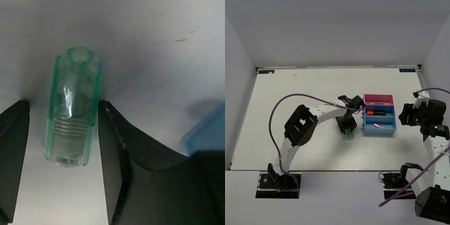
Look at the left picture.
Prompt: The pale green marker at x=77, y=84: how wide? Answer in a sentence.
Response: The real width of the pale green marker at x=77, y=84 is roughly 2.4 centimeters.

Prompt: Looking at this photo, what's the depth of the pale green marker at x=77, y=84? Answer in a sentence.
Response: From where the picture was taken, the pale green marker at x=77, y=84 is about 13.1 centimeters away.

